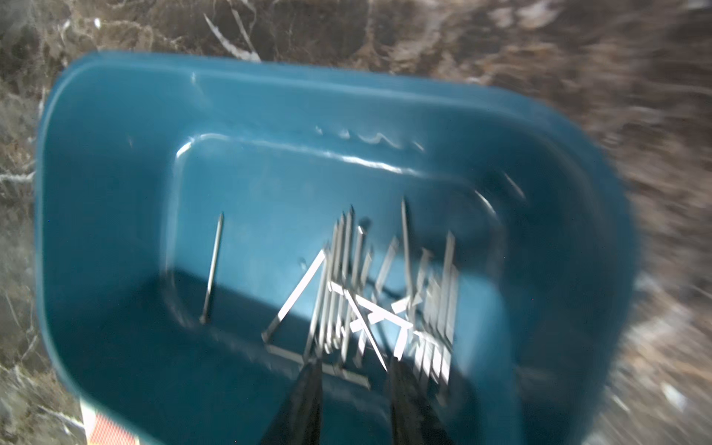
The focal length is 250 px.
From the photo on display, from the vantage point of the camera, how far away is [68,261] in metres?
0.14

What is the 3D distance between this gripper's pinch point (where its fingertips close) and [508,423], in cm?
6.8

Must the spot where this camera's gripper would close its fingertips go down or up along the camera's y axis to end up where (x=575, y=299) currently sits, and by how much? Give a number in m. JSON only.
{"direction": "up", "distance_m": 0.029}

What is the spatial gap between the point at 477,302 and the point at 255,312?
0.14 meters

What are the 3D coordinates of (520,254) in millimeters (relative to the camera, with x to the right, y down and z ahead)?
(81, 12, 120)

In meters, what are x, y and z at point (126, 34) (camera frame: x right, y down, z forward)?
(-0.169, -0.135, 0.186)

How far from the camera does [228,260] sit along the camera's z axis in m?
0.17

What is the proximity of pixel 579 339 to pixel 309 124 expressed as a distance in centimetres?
13.4

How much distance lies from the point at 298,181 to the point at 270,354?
4.31 inches

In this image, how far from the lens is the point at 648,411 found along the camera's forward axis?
4.66 inches

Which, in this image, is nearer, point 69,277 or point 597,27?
point 597,27

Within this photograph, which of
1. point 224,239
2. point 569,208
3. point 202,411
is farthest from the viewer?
point 224,239

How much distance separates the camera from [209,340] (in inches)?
6.98

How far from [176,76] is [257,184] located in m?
0.07

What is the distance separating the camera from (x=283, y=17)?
0.494 ft

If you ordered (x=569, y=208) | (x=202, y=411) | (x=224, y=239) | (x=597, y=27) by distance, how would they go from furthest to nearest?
1. (x=224, y=239)
2. (x=202, y=411)
3. (x=597, y=27)
4. (x=569, y=208)

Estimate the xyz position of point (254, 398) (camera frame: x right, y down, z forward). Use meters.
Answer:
(-0.058, 0.093, 0.147)

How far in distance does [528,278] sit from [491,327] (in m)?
0.03

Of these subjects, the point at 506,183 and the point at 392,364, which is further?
the point at 506,183

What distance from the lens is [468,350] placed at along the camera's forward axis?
0.439ft

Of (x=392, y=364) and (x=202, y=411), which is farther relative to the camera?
(x=202, y=411)

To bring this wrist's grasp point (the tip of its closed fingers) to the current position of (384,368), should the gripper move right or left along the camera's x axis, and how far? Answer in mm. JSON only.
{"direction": "right", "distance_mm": 18}

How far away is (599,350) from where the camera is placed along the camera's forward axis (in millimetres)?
68

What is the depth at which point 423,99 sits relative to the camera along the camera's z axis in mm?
72

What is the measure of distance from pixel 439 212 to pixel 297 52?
12.2 centimetres

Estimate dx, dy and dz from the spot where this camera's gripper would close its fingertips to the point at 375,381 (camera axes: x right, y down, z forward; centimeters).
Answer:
(1.3, 3.6, 5.5)

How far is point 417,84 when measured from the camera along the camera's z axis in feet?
0.23
